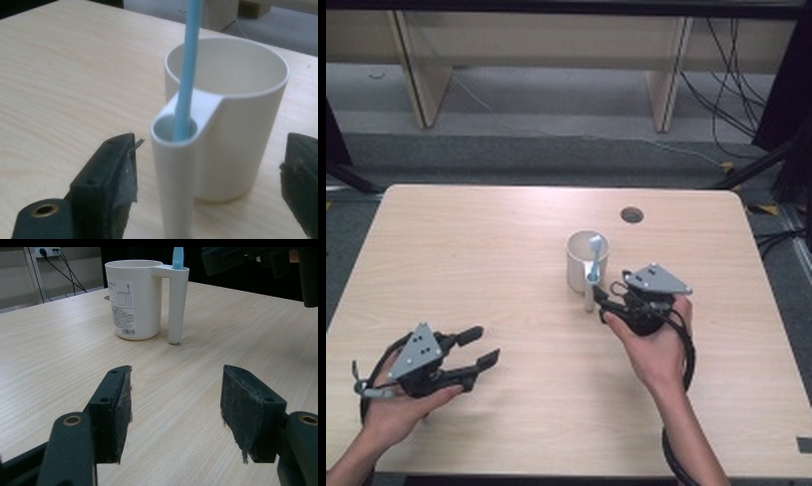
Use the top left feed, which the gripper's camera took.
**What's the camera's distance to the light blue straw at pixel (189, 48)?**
approx. 10.8 centimetres

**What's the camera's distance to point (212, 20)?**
approx. 181.6 centimetres

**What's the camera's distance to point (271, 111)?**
approx. 16.4 centimetres

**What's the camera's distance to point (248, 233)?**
approx. 19.0 centimetres

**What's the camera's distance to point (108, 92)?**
approx. 32.5 centimetres

